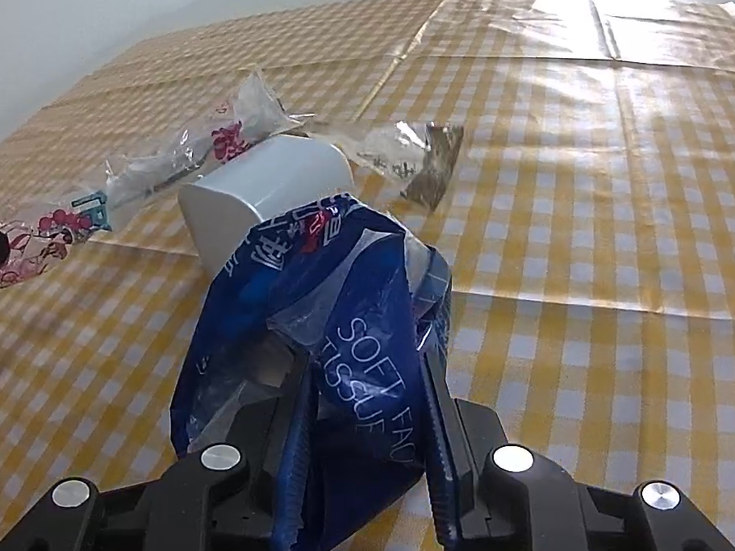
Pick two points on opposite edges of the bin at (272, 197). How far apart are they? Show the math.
Real span ≈ 7.8 cm
Edges: (191, 235), (334, 146)
Span in the image = √((334 − 191)² + (235 − 146)²) = 168 px
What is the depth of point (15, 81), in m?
0.691
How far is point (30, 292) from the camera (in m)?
0.283
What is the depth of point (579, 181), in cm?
25.7
